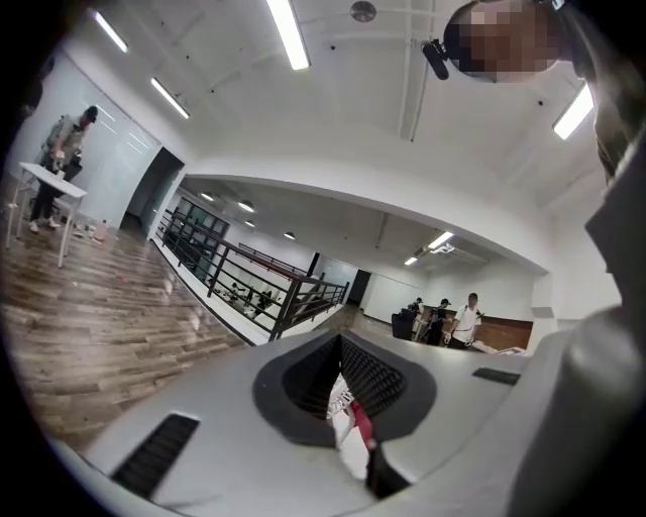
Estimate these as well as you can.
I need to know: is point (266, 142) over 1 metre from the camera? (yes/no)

yes

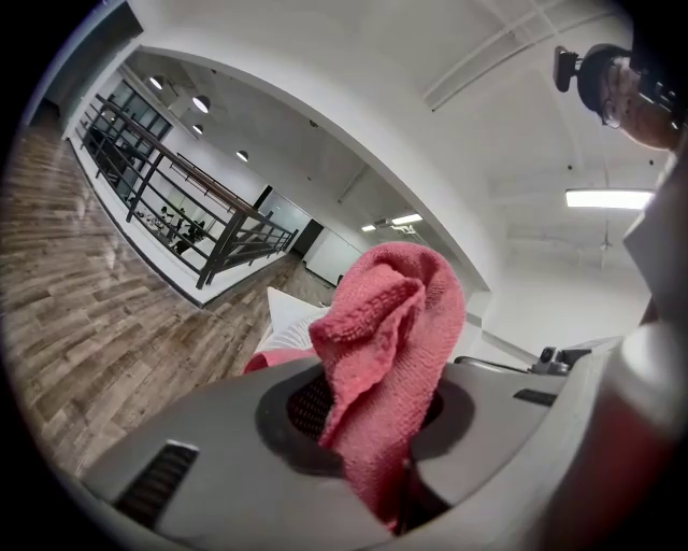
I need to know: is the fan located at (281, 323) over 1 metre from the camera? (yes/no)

no

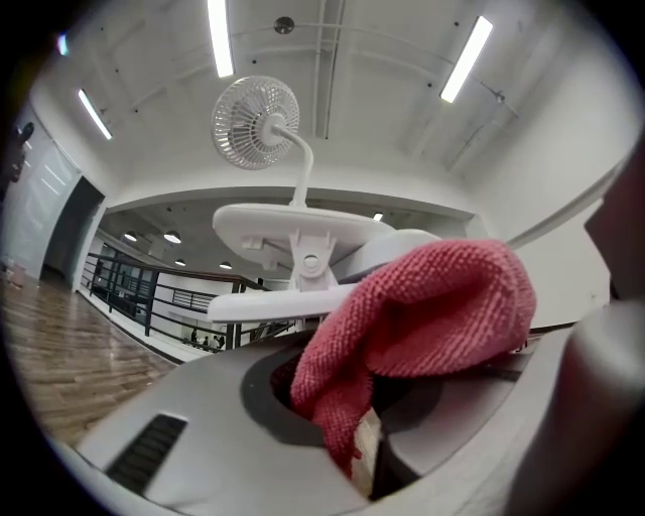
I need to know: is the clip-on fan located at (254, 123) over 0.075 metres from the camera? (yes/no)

yes

